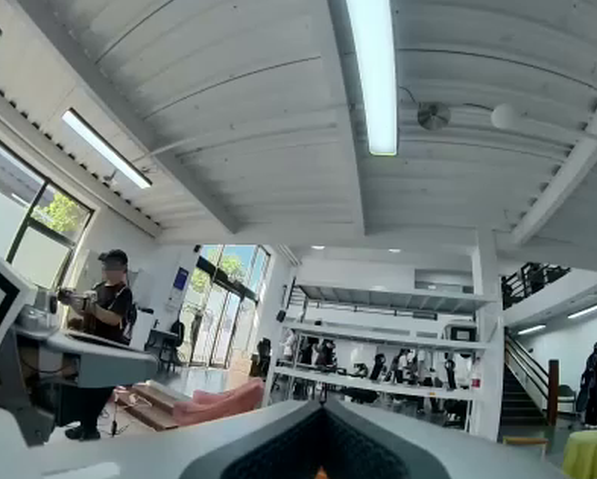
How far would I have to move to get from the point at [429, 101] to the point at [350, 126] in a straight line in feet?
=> 1.9 ft
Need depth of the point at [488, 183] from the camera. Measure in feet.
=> 5.7 ft
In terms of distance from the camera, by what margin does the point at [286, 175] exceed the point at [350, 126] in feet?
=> 2.8 ft
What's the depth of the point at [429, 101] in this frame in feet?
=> 4.5 ft
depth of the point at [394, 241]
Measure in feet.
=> 8.5 ft
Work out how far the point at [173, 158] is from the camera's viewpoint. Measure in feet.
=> 8.0 ft
